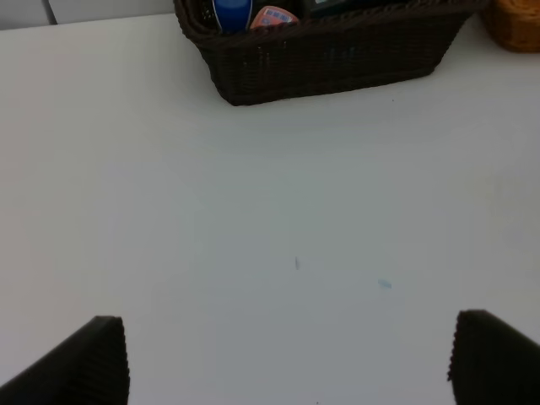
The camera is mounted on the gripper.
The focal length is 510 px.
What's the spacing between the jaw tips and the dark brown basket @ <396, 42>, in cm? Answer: 39.7 cm
